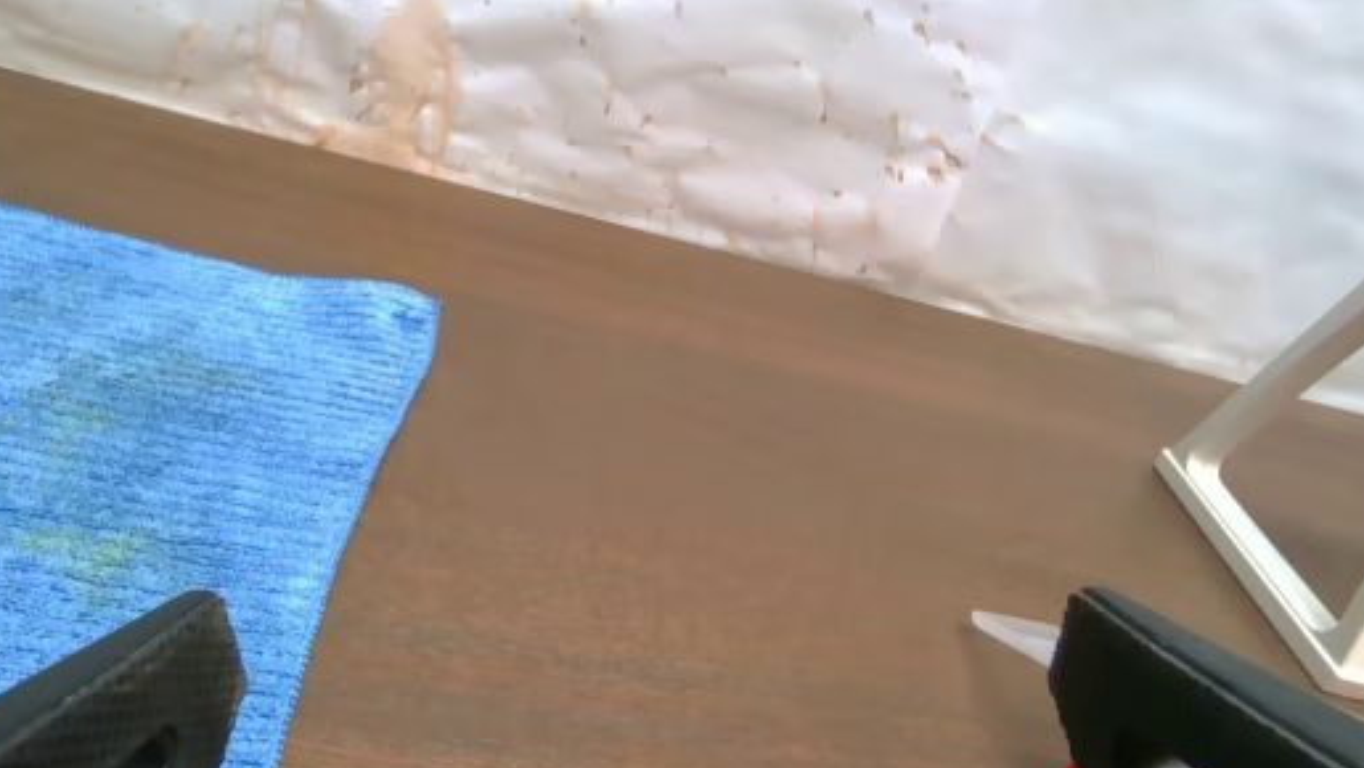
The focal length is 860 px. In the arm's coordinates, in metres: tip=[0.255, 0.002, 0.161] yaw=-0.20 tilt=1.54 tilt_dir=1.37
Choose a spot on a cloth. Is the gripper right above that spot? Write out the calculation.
Cloth: at (35, 459)
Where the gripper would land: below the picture
Error right in the picture: about -0.184 m
Error up in the picture: about 0.164 m
Picture right, in the arm's axes = (cos(yaw), sin(yaw)) = (cos(-0.20), sin(-0.20)) = (0.980, -0.199)
Picture up, in the arm's axes = (-sin(yaw), cos(yaw)) = (0.199, 0.980)
Move = error right * picture right + error up * picture up = -0.184 * (0.980, -0.199) + 0.164 * (0.199, 0.980) = (-0.148, 0.197) m
Target = tip + move = (0.255, 0.002) + (-0.148, 0.197) = (0.107, 0.199) m
Length of the move = sqrt((-0.148)^2 + 0.197^2) = 0.246 m
Lined up (within 0.02 m)? 0.246 >= 0.02, so no
